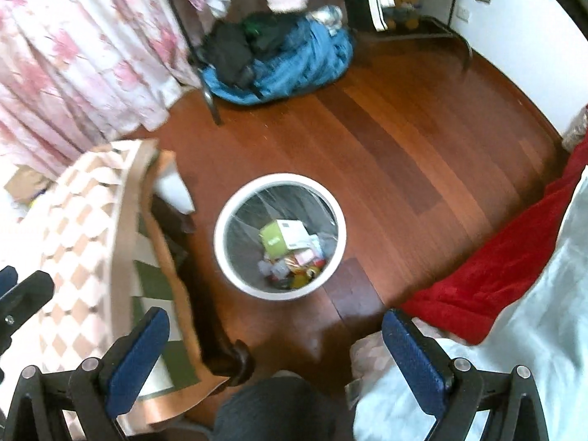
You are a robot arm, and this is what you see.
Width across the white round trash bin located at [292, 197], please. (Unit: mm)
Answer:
about 251 mm
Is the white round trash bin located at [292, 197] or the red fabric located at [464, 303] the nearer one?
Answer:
the red fabric
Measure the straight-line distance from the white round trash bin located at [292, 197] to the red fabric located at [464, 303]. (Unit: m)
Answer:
about 0.402 m
